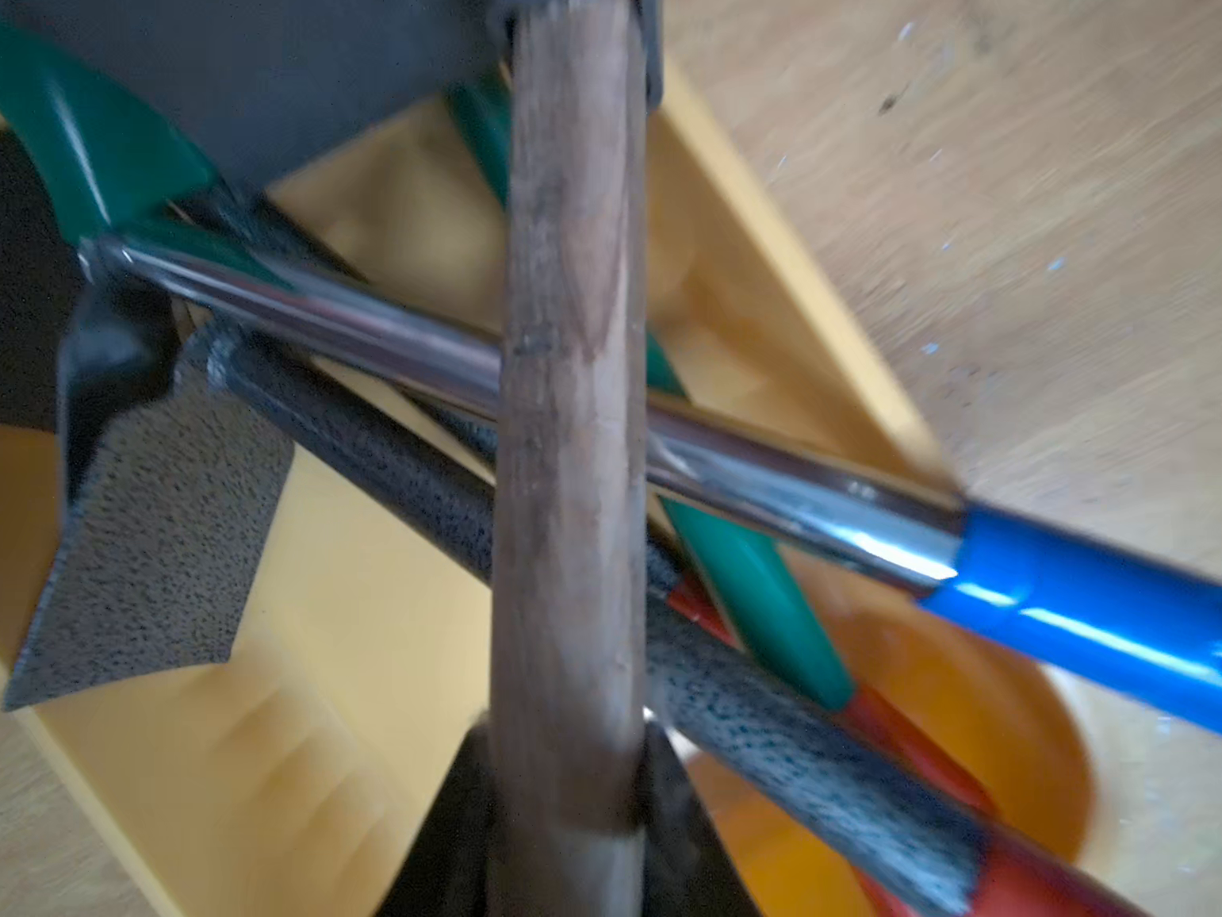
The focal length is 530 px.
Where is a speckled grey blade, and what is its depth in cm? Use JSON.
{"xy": [142, 601], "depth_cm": 17.3}
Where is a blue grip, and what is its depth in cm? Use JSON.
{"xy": [1135, 631], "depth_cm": 10.0}
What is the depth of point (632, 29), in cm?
9.5
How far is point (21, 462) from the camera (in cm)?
19.0
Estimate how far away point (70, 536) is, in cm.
14.9
